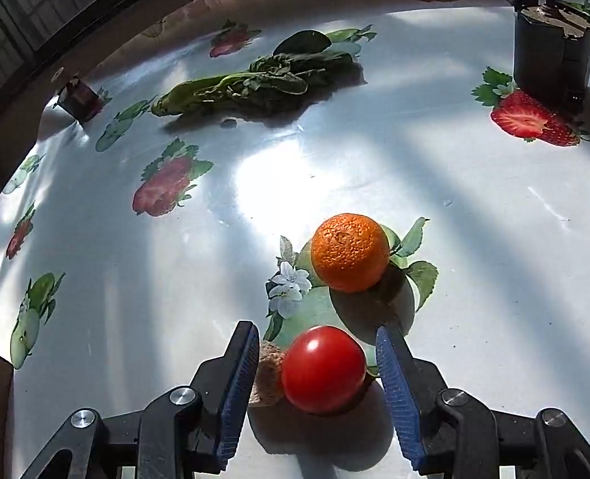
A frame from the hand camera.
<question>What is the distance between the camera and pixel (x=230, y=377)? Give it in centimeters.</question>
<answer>8.8 cm</answer>
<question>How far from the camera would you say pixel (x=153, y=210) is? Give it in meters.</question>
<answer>0.235 m</answer>
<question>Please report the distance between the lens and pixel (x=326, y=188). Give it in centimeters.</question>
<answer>18.7 cm</answer>
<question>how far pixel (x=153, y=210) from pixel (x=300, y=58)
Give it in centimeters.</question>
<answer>16.1 cm</answer>
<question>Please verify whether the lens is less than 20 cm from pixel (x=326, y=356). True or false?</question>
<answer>true</answer>
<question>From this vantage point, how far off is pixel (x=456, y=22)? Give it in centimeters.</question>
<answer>25.8 cm</answer>
